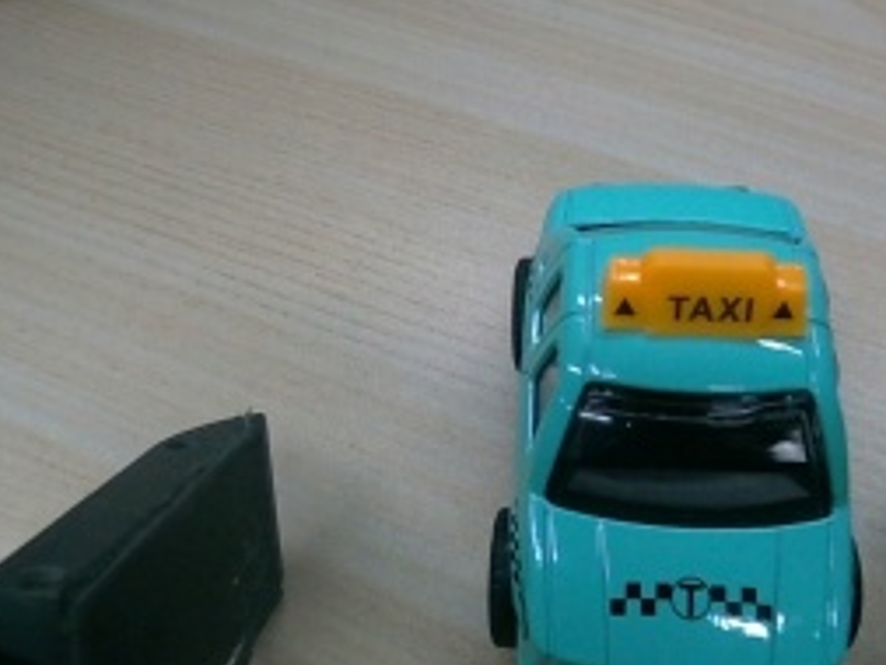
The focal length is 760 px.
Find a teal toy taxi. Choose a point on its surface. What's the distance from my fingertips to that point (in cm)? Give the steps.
Where the fingertips would meet: at (612, 435), depth ≈ 11.2 cm
Teal toy taxi: at (674, 582), depth ≈ 7.5 cm
Forward = object depth - fingertip depth = 7.5 - 11.2 = -3.7 cm
Right of the fingertips ≈ 0.3 cm
Down from the fingertips ≈ 1.2 cm
Straight-line distance = √(forward² + right² + down²) = √((-3.7)² + 0.3² + 1.2²) = 3.9 cm
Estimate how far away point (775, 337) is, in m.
0.07
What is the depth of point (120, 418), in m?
0.11
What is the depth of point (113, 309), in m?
0.12
